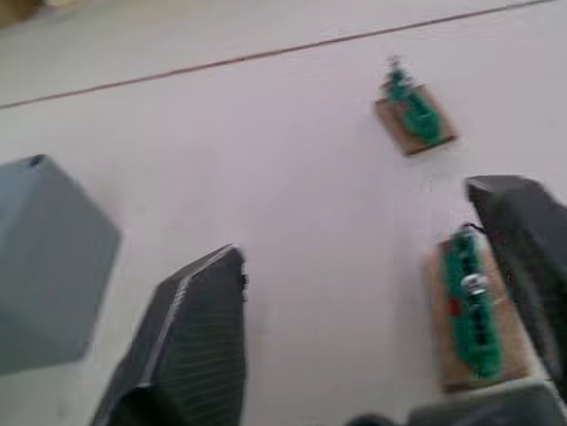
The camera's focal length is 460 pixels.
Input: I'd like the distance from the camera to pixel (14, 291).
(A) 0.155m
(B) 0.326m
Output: A
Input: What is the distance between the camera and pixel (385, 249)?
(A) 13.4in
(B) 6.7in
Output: B
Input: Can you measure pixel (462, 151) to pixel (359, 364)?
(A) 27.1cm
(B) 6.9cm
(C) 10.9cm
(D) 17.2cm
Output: C
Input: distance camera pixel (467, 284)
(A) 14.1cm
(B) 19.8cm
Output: A
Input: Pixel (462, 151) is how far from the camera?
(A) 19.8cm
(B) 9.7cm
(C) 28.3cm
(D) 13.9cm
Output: A
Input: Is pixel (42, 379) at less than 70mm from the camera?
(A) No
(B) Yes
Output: A
